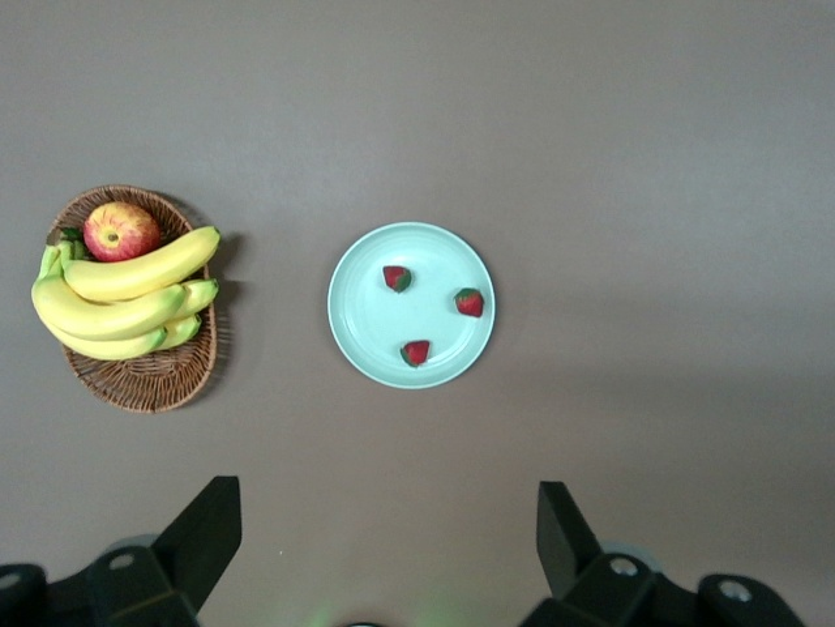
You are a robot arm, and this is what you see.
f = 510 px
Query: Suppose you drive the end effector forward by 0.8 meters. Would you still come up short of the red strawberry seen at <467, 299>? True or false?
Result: False.
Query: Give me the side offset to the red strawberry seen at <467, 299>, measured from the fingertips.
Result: 0.063 meters right.
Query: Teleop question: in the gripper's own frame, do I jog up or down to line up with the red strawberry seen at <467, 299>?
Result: Up.
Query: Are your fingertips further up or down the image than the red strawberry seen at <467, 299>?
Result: Down.
